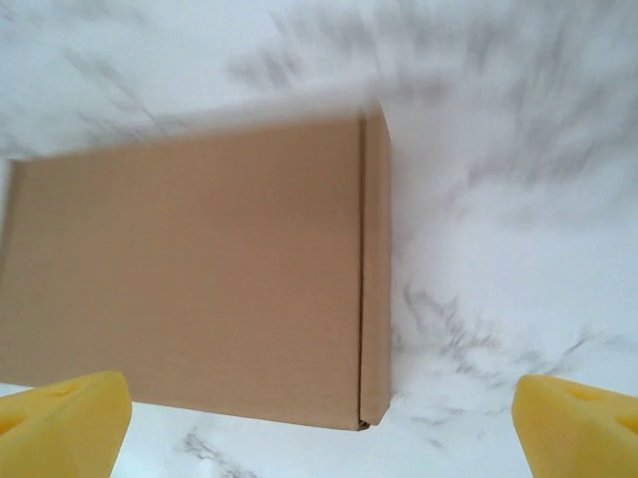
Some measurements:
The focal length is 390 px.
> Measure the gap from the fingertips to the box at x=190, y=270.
Straight-line range from the fingertips to the box at x=190, y=270: 15.5 cm.
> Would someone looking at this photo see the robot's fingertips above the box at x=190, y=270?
No.
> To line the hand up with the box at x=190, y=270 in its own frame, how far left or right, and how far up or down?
In the tool frame, pointing the fingers straight at the box at x=190, y=270 calls for a shift of 7.6 cm to the left and 3.8 cm down.
